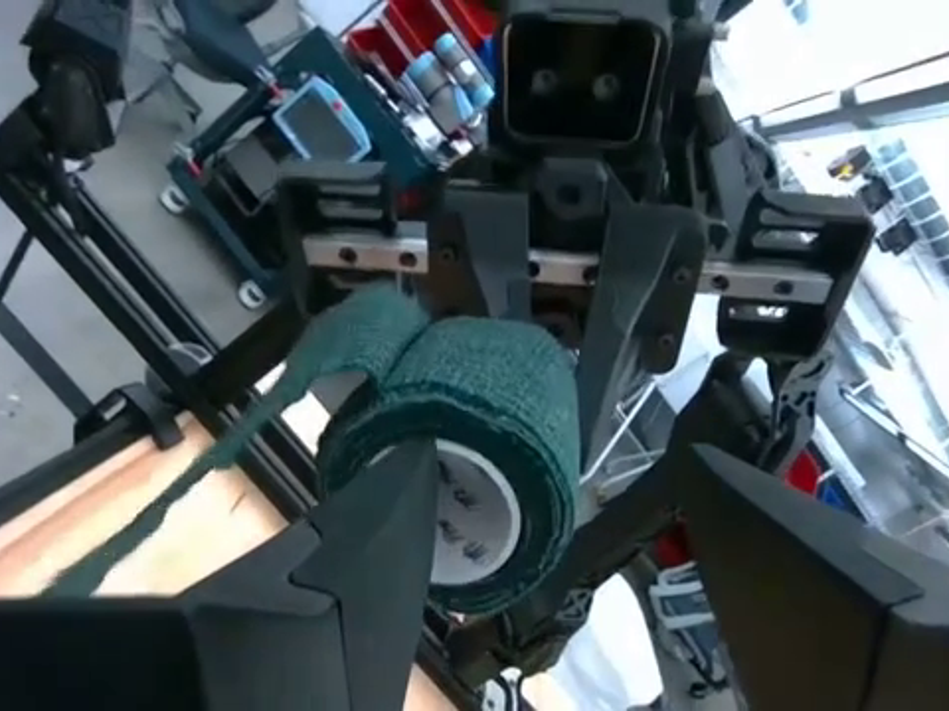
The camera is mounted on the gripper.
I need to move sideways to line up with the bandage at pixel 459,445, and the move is 1.8 centimetres to the left.
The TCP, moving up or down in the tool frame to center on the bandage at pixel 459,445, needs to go 0.4 centimetres up.
